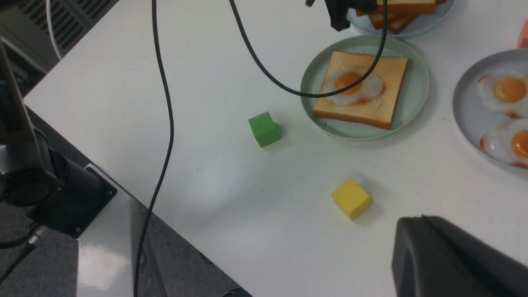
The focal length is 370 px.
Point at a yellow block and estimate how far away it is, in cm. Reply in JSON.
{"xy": [351, 196], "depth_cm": 47.9}
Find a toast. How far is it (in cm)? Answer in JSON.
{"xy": [373, 114], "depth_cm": 53.5}
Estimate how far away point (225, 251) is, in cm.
52.7
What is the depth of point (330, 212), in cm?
51.3
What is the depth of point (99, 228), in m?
0.588
